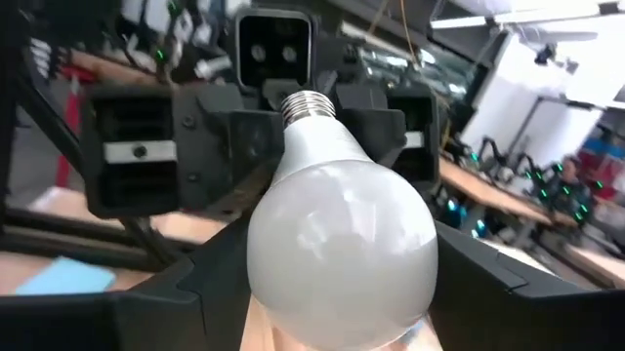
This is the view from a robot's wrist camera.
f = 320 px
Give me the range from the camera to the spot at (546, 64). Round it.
It's about 422 cm away.
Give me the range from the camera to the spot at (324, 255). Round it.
It's about 8 cm away.
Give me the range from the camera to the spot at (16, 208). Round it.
It's about 45 cm away.
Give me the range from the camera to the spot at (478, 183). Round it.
It's about 290 cm away.
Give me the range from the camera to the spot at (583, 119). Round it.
It's about 356 cm away.
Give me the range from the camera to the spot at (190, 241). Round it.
It's about 54 cm away.
